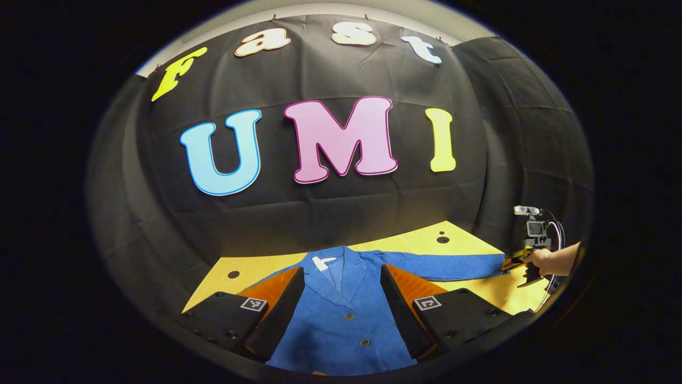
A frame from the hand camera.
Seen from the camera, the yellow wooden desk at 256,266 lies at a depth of 54 centimeters.
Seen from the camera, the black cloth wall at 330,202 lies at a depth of 58 centimeters.
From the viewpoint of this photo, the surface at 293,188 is 54 centimeters away.
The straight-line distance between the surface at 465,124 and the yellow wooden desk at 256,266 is 110 centimeters.
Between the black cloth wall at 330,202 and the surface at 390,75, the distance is 58 centimeters.
